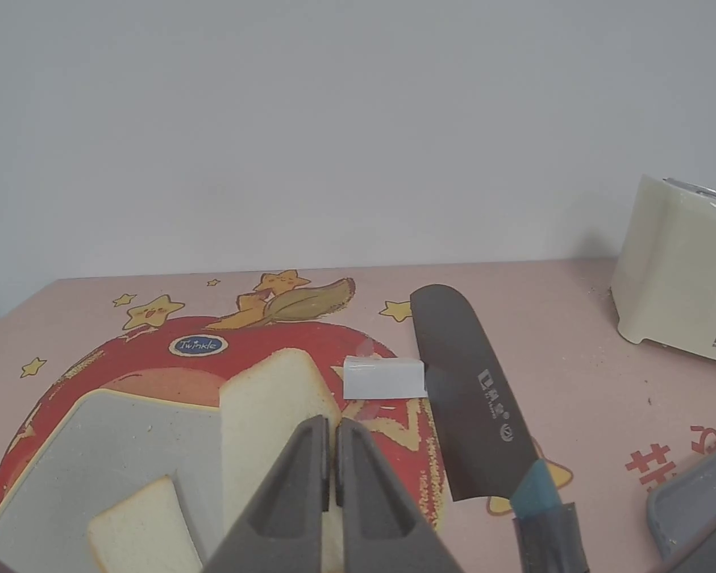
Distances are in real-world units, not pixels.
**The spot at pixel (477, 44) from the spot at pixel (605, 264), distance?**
38.8 centimetres

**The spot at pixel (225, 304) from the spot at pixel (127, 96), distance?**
33.7 centimetres

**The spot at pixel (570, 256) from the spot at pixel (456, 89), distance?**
31.8 centimetres

